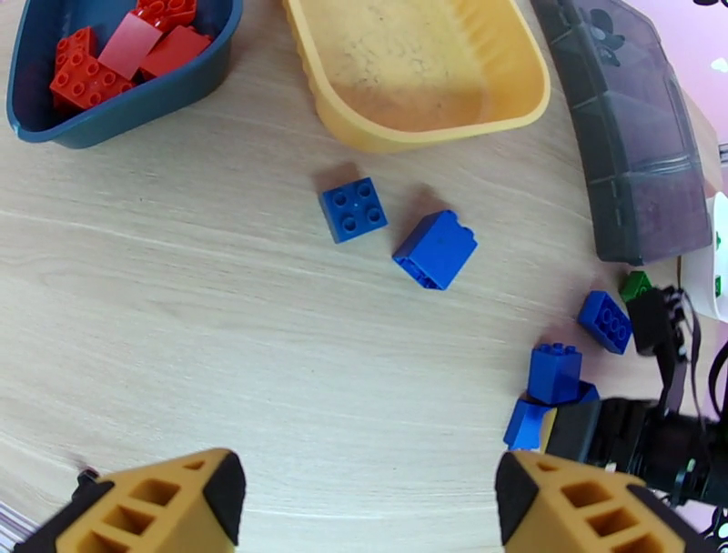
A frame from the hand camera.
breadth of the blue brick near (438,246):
4 centimetres
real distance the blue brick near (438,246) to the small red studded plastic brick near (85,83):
25 centimetres
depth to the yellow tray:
25 centimetres
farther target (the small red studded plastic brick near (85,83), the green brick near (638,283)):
the green brick
